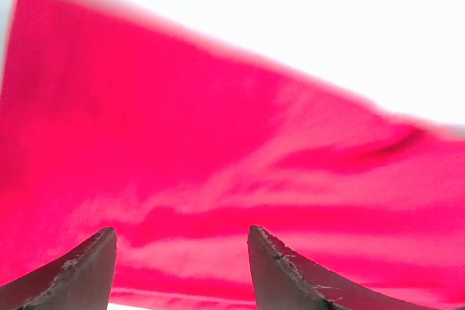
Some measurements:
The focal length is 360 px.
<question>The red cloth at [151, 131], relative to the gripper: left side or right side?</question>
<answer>left</answer>
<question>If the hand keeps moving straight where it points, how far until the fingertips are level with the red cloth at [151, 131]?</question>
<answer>0.053 m</answer>
